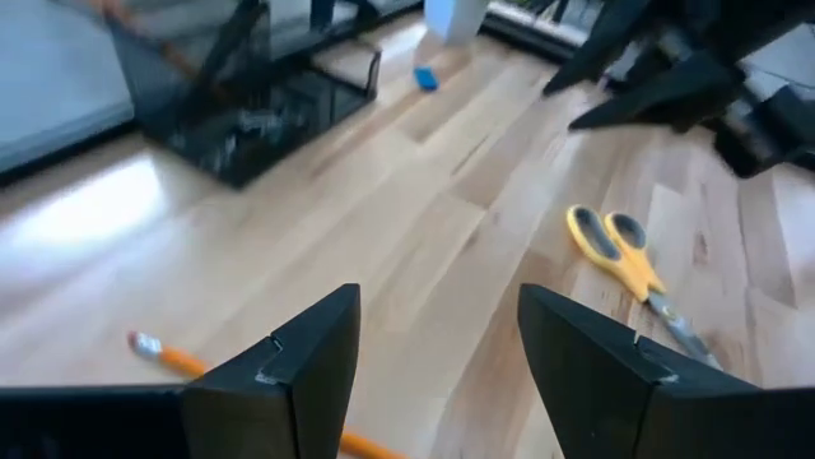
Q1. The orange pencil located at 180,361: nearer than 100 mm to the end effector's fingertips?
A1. No.

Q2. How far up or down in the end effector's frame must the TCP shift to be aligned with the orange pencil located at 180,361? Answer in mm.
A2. 87 mm down.

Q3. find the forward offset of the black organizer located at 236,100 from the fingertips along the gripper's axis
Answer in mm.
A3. 271 mm.

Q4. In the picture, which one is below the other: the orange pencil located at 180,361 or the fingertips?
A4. The orange pencil located at 180,361.

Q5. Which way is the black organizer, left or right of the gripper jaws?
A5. Left.

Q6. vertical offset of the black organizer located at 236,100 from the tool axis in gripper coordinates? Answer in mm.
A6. 42 mm up.

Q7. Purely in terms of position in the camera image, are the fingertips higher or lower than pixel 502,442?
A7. Higher.

